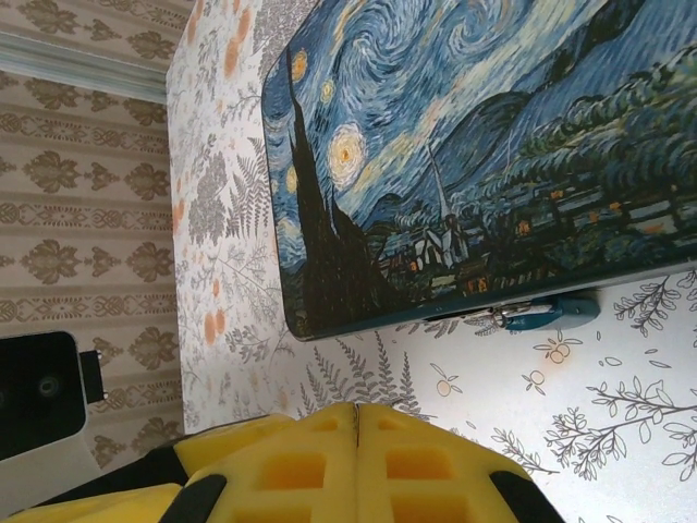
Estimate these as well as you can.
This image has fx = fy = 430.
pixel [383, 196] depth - 13.3 cm
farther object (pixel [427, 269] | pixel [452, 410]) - pixel [452, 410]
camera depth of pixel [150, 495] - 10.2 cm
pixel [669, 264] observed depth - 7.3 cm
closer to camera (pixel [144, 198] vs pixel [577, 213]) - pixel [577, 213]
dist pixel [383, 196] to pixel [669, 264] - 7.8 cm
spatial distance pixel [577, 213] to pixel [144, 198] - 75.8 cm
